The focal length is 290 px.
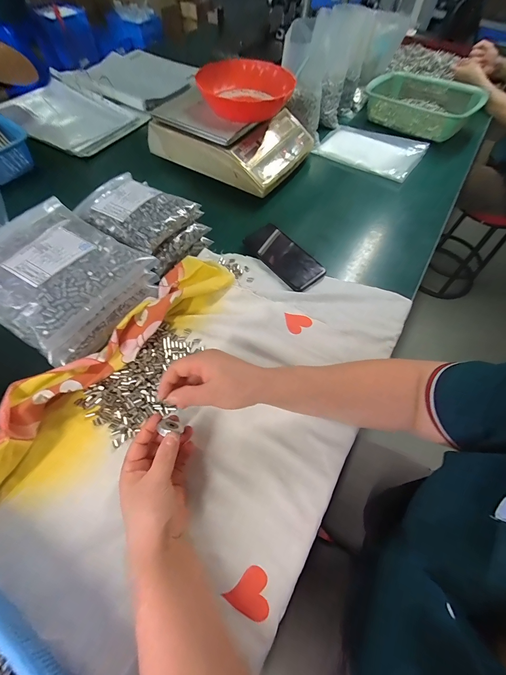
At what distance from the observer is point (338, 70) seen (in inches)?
30.42

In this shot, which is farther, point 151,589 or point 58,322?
point 58,322

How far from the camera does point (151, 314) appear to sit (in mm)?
437

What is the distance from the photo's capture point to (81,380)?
38.7cm

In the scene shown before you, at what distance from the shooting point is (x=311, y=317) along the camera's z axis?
488 mm

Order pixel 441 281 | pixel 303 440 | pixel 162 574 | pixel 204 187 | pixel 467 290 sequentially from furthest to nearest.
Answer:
pixel 467 290, pixel 441 281, pixel 204 187, pixel 303 440, pixel 162 574

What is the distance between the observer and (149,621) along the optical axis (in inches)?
9.34

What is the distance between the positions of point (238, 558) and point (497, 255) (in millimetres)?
1787

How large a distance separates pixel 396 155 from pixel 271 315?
61.5cm

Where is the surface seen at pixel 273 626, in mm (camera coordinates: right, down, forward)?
(21, 293, 294)

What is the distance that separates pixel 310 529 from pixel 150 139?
820mm

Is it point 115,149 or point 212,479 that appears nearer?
point 212,479

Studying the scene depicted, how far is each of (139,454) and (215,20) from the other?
1.710 meters

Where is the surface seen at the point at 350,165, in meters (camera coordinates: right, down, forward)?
(0.248, -0.439, 0.740)

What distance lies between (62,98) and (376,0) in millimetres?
1286

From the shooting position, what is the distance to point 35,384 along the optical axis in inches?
13.98

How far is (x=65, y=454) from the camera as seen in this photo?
14.55 inches

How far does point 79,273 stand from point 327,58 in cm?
79.3

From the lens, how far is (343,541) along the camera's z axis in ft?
1.675

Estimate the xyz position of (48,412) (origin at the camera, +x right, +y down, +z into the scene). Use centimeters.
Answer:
(-27.5, 10.0, 38.8)

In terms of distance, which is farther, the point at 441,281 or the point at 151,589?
the point at 441,281

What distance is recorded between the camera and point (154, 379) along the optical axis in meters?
0.416

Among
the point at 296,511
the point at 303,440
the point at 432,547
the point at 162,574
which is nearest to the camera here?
the point at 432,547
